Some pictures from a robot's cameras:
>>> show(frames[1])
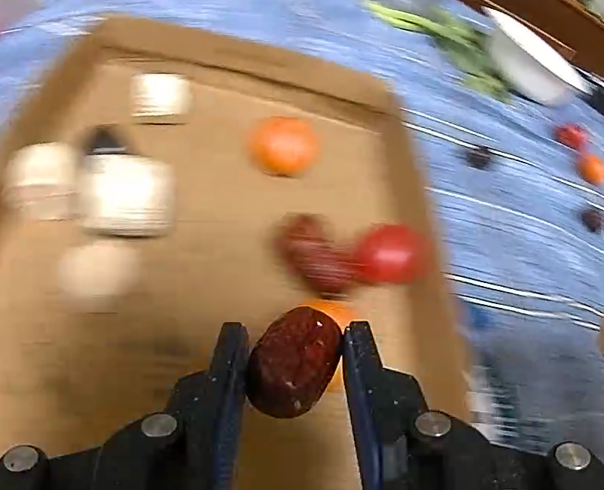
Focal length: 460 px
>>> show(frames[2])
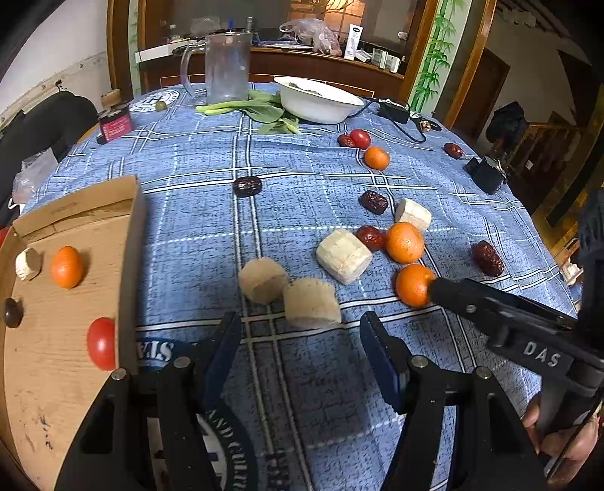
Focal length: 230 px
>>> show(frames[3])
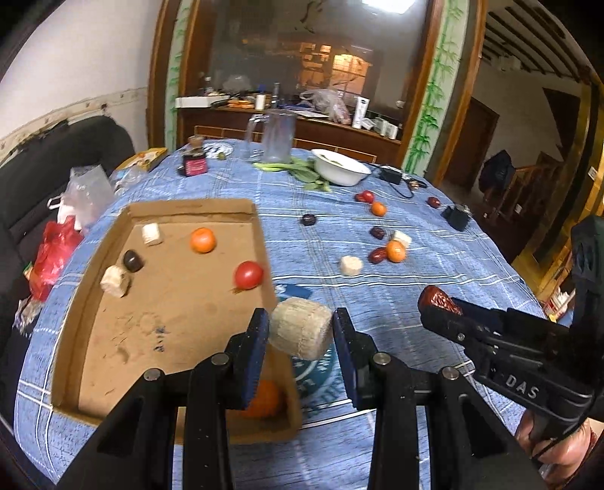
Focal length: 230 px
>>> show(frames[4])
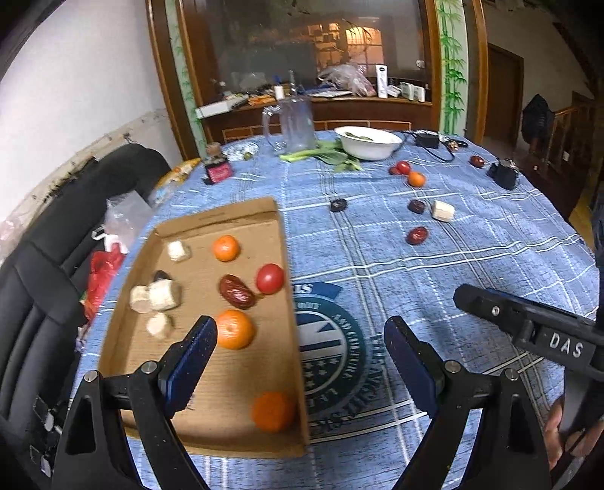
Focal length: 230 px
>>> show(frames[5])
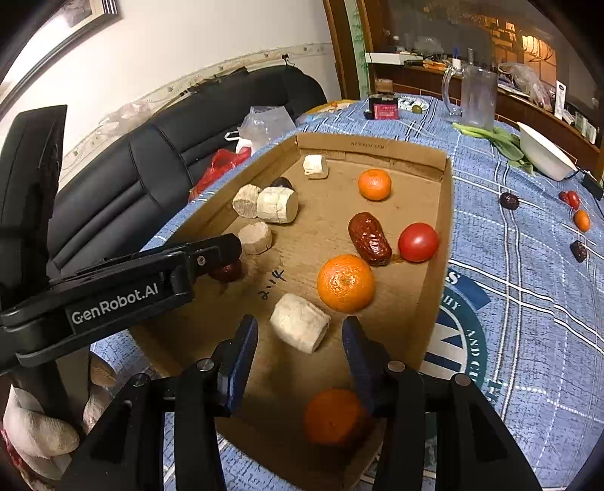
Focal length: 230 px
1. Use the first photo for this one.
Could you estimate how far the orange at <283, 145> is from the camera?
~23.9 centimeters.
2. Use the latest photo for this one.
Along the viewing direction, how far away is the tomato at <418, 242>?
~14.9 centimeters.
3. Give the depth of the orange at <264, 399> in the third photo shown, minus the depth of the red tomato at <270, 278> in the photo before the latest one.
-8.8 centimeters.
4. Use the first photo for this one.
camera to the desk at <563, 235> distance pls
~32.3 centimeters.
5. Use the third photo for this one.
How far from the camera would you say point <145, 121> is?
~118.2 centimeters.
